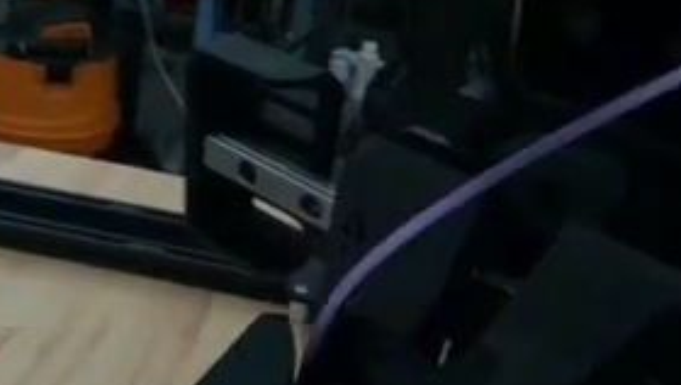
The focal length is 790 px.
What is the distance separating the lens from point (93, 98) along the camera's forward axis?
2.469 metres

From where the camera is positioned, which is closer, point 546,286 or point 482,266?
point 546,286

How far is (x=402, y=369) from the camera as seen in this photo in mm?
87

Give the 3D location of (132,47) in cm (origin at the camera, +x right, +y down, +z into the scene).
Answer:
(-71.6, -49.4, 265.2)

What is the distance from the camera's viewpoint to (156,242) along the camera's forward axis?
58.4 cm

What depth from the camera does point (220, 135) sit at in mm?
196

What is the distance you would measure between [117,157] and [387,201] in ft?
8.443

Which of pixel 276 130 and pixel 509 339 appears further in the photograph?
pixel 276 130

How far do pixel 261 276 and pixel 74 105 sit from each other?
2.057 meters

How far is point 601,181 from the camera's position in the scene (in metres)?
0.155

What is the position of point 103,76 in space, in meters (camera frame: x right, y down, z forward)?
(-0.766, -0.371, 2.480)

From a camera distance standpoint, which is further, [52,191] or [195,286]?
[52,191]

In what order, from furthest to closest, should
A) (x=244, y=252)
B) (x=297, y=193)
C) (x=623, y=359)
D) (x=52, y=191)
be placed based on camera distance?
(x=52, y=191) → (x=244, y=252) → (x=297, y=193) → (x=623, y=359)

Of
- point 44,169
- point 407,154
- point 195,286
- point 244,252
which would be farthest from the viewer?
point 44,169

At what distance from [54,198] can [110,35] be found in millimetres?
2137

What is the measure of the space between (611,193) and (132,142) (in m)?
2.649

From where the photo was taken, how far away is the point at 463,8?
483 mm

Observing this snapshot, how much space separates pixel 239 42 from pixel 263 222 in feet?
0.160

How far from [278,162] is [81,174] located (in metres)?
0.550

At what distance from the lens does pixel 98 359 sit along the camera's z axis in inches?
18.60

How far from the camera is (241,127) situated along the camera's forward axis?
19.4 cm

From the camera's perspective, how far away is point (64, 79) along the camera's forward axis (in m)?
2.393

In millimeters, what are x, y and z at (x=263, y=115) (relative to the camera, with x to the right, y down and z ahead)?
(-19, -18, 188)
